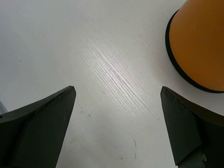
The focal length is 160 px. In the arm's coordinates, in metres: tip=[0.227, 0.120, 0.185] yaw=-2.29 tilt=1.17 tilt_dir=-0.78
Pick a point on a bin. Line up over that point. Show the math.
Bin: at (214, 33)
Going straight down, the gripper lands at: (107, 104)
Offset right in the picture ≈ 0.144 m
Offset up in the picture ≈ 0.095 m
Picture right, in the arm's axes = (cos(yaw), sin(yaw)) = (cos(-2.29), sin(-2.29)) = (-0.659, -0.752)
Picture up, in the arm's axes = (-sin(yaw), cos(yaw)) = (0.752, -0.659)
Move = offset right · picture right + offset up · picture up = 0.144 · (-0.659, -0.752) + 0.095 · (0.752, -0.659) = (-0.023, -0.171) m
Target = tip + move = (0.227, 0.120) + (-0.023, -0.171) = (0.204, -0.051) m
Distance to move = √((-0.023)² + (-0.171)²) = 0.173 m
Lined up before the move (within 0.02 m)? 0.173 ≥ 0.02, so no
